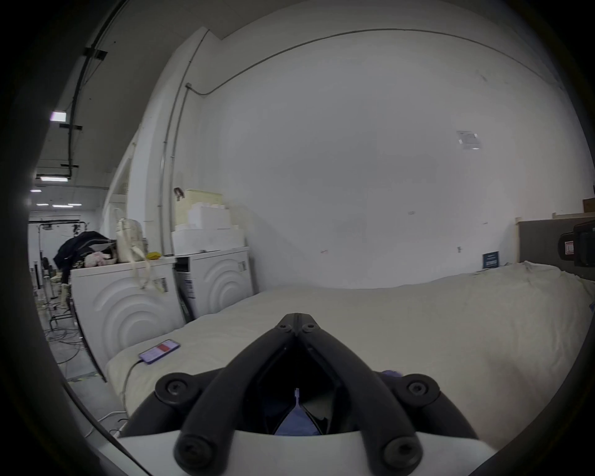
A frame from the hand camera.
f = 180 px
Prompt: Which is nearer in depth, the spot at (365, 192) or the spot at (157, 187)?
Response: the spot at (365, 192)

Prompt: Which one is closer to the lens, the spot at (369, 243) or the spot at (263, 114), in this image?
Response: the spot at (369, 243)

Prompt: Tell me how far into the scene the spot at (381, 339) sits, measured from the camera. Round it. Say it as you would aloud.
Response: forty-eight centimetres

